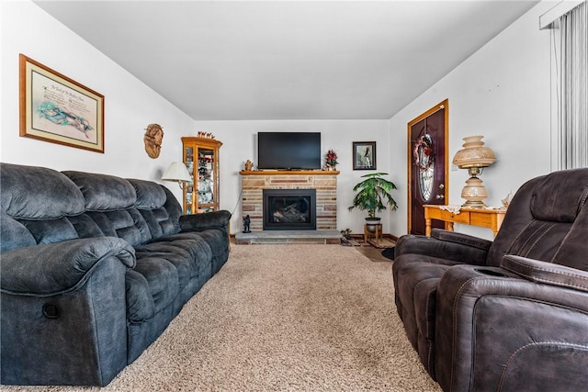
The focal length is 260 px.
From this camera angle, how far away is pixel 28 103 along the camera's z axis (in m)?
2.03

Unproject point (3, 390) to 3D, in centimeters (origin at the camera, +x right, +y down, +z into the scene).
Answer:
(-135, 90, 120)

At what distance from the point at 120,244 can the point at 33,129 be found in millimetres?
1626

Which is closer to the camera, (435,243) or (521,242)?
(521,242)

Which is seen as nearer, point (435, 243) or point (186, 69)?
point (435, 243)

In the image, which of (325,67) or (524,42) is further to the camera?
(325,67)

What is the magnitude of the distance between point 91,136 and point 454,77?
416cm

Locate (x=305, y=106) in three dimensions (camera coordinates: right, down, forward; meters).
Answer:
(0.20, -1.55, 4.51)

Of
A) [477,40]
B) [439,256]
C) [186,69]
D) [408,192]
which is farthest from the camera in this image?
[408,192]

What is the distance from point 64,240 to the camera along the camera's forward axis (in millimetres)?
1664

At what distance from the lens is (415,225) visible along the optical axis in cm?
442

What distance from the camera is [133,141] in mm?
3350

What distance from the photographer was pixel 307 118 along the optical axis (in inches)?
206

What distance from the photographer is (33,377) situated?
1.20m

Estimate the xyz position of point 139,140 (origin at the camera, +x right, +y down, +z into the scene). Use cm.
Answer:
(-206, -75, 346)

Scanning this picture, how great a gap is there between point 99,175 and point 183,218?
1056mm

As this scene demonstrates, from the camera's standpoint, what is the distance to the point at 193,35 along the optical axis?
7.99 ft

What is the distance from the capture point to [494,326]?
88 centimetres

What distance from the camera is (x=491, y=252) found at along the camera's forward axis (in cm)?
162

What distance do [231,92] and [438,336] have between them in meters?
3.78

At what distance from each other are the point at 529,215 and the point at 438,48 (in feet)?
6.61

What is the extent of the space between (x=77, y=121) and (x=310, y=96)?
2920 millimetres

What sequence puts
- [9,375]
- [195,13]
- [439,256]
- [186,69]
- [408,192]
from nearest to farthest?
[9,375] < [439,256] < [195,13] < [186,69] < [408,192]
